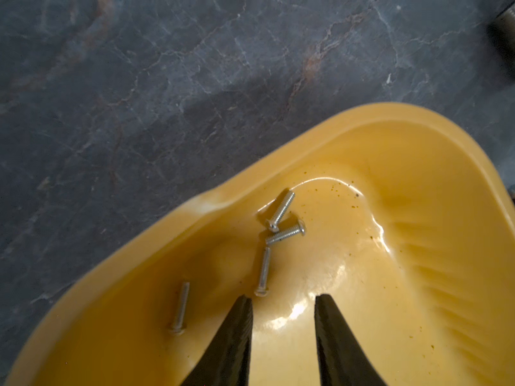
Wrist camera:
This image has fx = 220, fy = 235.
**Question:** In the gripper's frame of reference, is the thin grey screw located at (272,223) up or down from the jaws' axis, and how much in millimetres?
**Answer:** up by 17 mm

**Question:** Quick check: fingertips to the thin grey screw located at (272,223), along the approach axis, how far in millimetres?
**Answer:** 37 mm

**Question:** The thin grey screw located at (272,223), left or right of the fingertips, and how much in millimetres?
**Answer:** left by 4 mm

